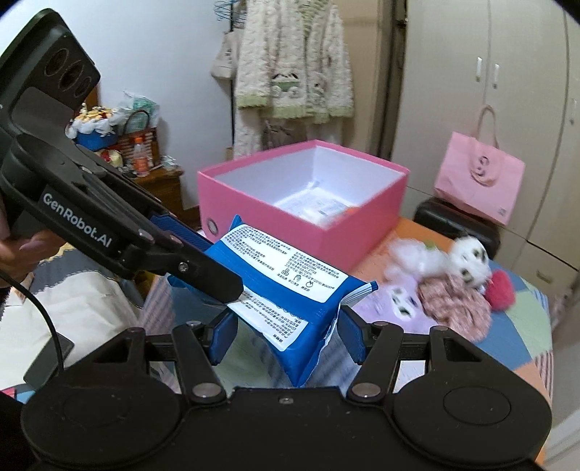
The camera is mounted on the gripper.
Looking through the camera, the cluttered wooden stand near (159,181) is about 42 in away.
The camera is separated from the fluffy cardigan near (293,58) by 34 in.
Relative to the camera, point (397,155) sits at a depth of 42 in.
Between point (333,391) and point (168,342), the more distant from the lens is point (168,342).
